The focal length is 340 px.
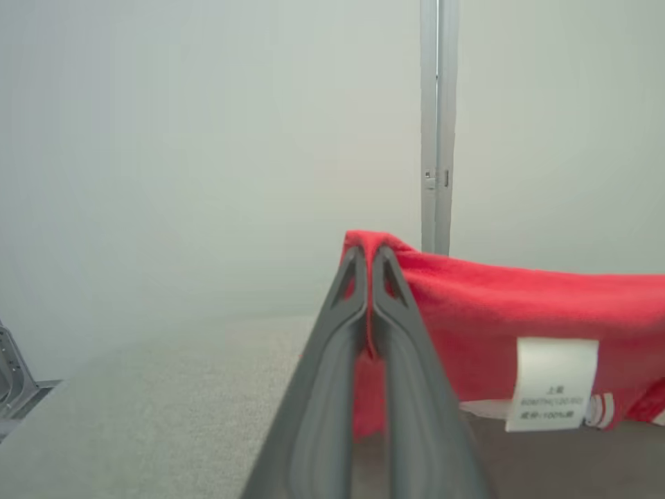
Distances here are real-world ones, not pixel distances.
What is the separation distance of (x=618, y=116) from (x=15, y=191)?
1.253 m

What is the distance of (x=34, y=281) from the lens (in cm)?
75.7

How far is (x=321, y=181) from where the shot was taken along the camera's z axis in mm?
695

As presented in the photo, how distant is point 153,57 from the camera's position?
0.607 metres

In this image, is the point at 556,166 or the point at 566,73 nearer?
the point at 566,73

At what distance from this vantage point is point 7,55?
1.942ft

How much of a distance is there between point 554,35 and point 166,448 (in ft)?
2.882

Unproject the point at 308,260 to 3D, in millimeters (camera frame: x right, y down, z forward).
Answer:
(-52, 23, 756)

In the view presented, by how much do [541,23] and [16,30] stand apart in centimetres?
95.7

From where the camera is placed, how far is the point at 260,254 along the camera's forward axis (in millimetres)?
748

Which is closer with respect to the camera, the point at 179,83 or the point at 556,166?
the point at 179,83

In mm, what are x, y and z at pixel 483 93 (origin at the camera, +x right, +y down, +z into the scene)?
(302, -313, 645)

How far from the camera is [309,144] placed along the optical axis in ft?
2.195

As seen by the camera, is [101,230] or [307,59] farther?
[101,230]

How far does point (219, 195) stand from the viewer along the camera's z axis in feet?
2.296

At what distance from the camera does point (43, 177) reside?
26.51 inches

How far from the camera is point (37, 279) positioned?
75.4cm

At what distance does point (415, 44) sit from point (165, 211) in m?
0.592

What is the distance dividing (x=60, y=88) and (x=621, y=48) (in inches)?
42.77

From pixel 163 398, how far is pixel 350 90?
1.884 feet

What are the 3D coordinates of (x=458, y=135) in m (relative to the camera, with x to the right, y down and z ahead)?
(0.262, -0.237, 0.676)
